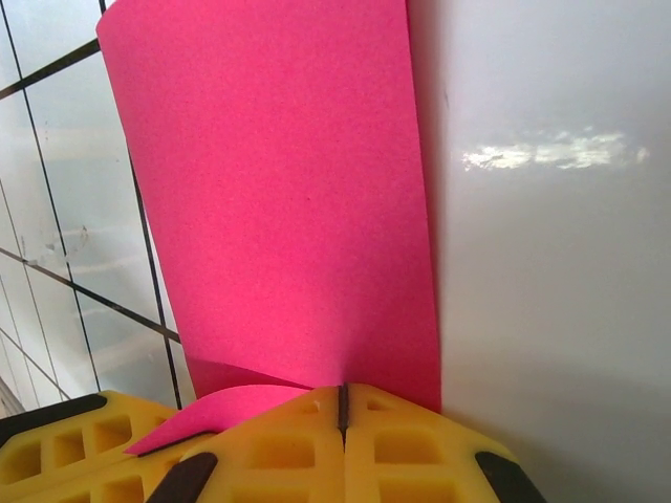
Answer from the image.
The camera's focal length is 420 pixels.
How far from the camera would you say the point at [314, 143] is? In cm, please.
Approx. 8.0 cm.
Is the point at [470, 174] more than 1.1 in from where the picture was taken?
Yes.
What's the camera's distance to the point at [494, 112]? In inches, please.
Approx. 2.4 in.
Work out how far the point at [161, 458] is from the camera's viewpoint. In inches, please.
Approx. 4.7 in.
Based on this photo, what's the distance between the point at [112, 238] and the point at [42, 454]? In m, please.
Approx. 0.080 m.
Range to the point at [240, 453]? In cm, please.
Approx. 6.4 cm.
